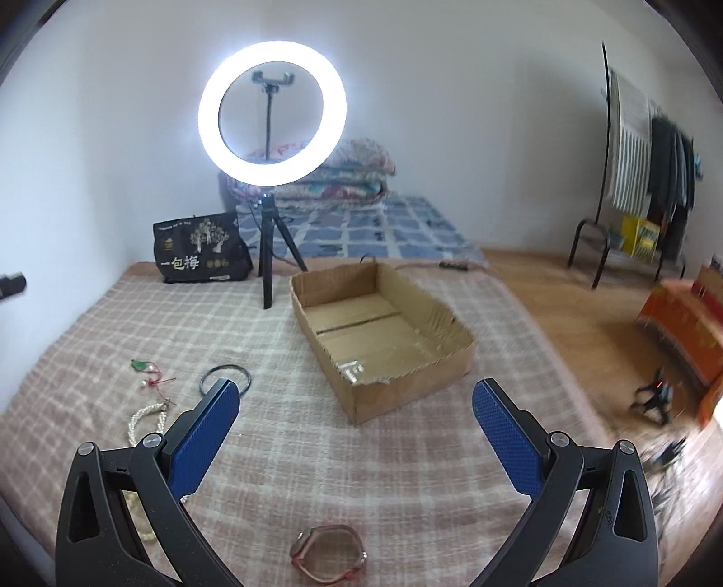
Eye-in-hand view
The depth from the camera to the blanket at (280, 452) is 24.2cm.
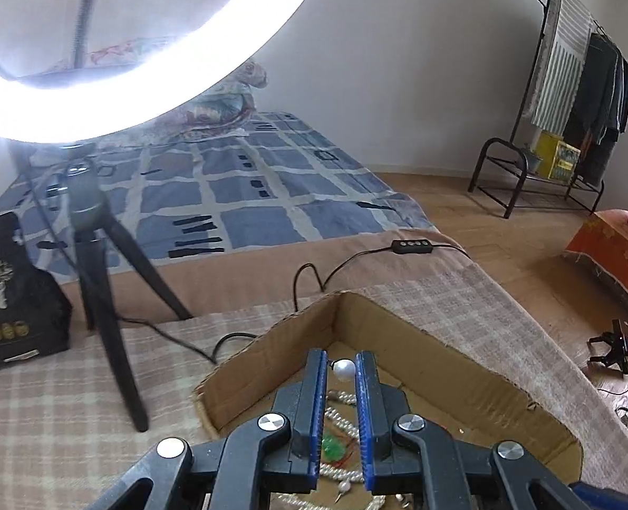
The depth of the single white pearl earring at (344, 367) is 11.6cm.
